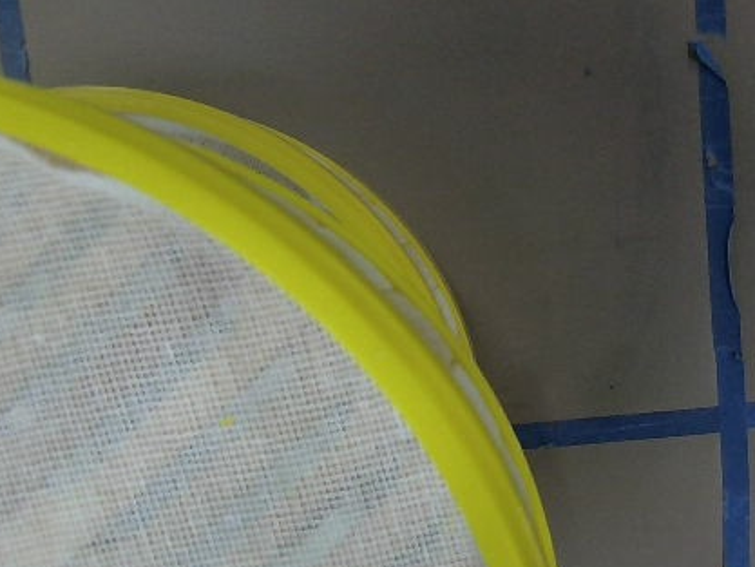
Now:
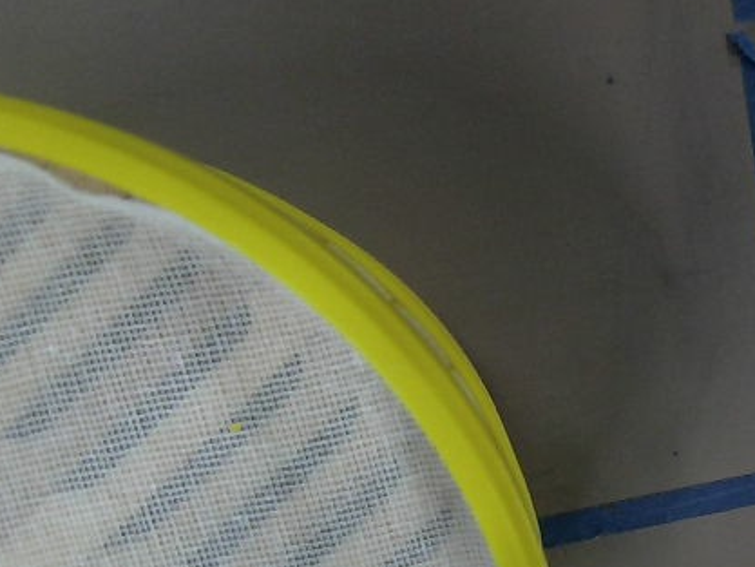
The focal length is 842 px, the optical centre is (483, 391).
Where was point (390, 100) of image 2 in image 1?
[406, 72]
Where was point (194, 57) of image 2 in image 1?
[254, 24]
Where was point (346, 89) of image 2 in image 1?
[372, 61]
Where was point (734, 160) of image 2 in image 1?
[684, 148]
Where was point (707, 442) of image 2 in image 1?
[639, 380]
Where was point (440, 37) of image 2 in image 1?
[452, 24]
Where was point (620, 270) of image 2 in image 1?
[580, 230]
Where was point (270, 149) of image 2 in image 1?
[307, 104]
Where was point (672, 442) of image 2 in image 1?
[610, 377]
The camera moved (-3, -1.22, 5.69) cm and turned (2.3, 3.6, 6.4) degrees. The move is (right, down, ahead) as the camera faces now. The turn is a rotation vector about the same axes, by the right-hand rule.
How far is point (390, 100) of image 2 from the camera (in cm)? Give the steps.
In image 1: (406, 72)
Lens distortion: small
With the camera's turn undone = (406, 72) rotated by (-2.3, -3.6, -6.4) degrees = (321, 121)
Parallax in x = 321 − 390 = -69 px
Pixels from centre = 321 − 483 = -162 px
Depth = (focal length × move right − pixels from centre × move ahead) / parallax = (842 × (-3) − (-162) × 5.69) / (-69) = (-2526 − (-921.78)) / (-69) = -1604.22 / (-69) = 23.2 cm
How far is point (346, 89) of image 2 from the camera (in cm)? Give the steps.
In image 1: (372, 61)
Lens distortion: small
With the camera's turn undone = (372, 61) rotated by (-2.3, -3.6, -6.4) degrees = (285, 113)
Parallax in x = 285 − 346 = -61 px
Pixels from centre = 285 − 483 = -198 px
Depth = (focal length × move right − pixels from centre × move ahead) / parallax = (842 × (-3) − (-198) × 5.69) / (-61) = (-2526 − (-1126.62)) / (-61) = -1399.38 / (-61) = 22.9 cm
